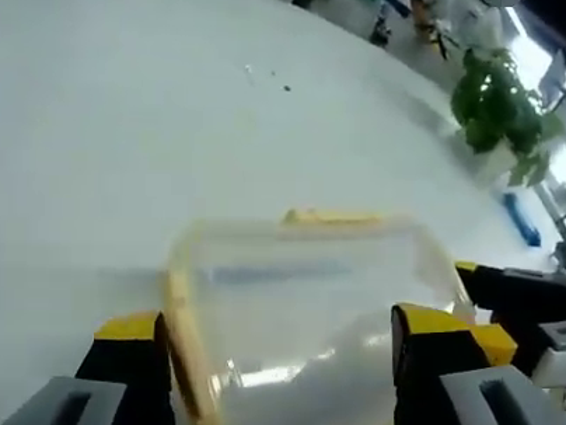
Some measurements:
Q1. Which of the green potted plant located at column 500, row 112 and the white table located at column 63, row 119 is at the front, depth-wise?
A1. the white table

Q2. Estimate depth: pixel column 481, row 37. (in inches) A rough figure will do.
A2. roughly 39 inches

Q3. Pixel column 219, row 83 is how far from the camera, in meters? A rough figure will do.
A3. roughly 0.31 meters

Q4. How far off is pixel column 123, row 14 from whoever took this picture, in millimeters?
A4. roughly 301 millimeters

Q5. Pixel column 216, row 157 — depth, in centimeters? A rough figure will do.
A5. roughly 24 centimeters

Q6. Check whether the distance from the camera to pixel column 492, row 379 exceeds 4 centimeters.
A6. yes

